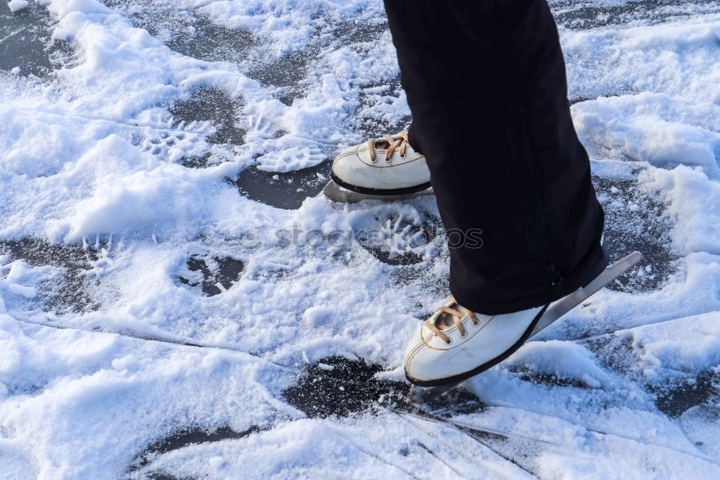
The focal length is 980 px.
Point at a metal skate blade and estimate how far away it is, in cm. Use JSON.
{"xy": [548, 316], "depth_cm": 104.2}
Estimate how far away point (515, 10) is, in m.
0.850
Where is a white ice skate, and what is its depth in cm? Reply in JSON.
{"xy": [484, 336], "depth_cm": 100.1}
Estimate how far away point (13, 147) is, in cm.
132.7
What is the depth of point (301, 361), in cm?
106.3
